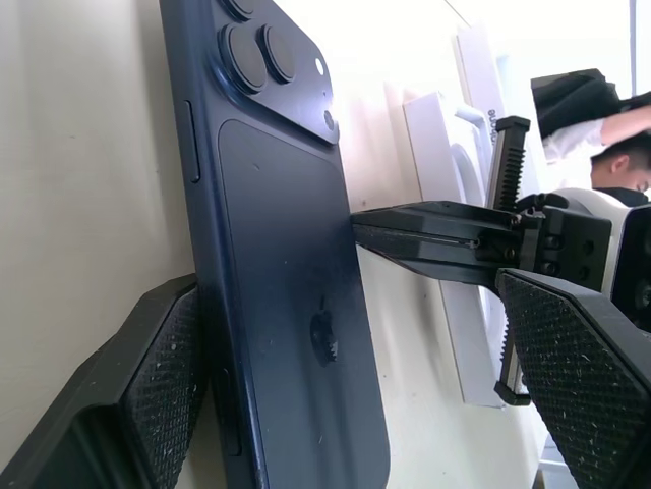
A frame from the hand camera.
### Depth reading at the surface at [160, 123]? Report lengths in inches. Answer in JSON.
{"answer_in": 4.0}

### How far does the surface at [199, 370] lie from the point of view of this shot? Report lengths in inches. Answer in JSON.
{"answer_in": 3.2}

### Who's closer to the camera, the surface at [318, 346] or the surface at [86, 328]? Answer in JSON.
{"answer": "surface at [86, 328]"}

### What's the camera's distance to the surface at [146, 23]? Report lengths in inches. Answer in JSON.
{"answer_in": 4.0}

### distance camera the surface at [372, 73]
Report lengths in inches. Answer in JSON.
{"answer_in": 8.5}

